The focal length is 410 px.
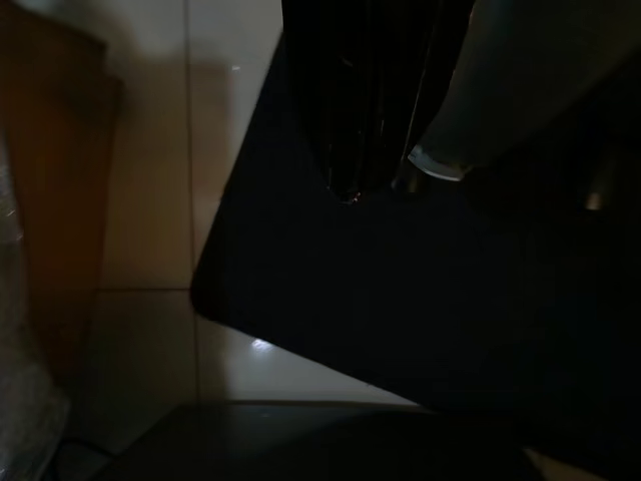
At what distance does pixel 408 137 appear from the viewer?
8.8 cm

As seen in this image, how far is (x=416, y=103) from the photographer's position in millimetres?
80

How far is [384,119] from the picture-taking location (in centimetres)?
8.2

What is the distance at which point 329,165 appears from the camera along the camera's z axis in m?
0.095
